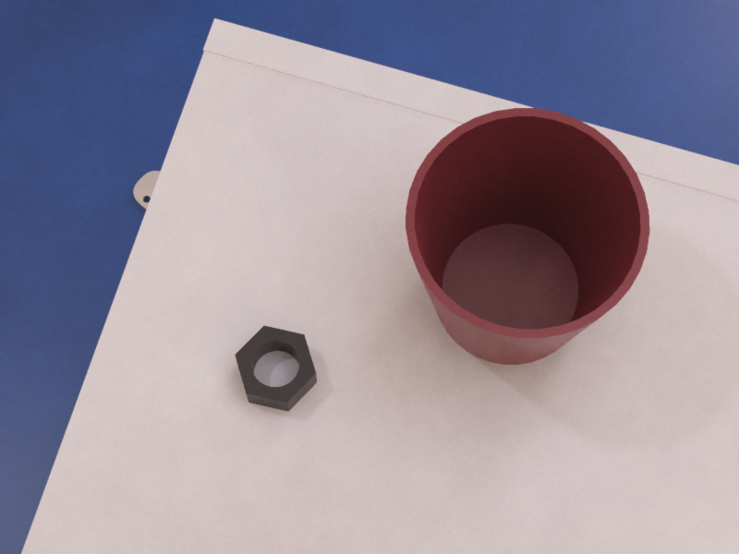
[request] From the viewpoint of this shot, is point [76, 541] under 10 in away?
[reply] no
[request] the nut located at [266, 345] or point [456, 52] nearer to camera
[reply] nut located at [266, 345]
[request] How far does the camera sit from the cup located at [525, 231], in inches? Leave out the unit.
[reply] 26.2
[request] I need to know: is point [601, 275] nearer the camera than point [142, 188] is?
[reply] yes
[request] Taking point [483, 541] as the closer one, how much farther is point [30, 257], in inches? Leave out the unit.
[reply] 12.7
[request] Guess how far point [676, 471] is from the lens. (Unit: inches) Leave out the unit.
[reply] 25.3
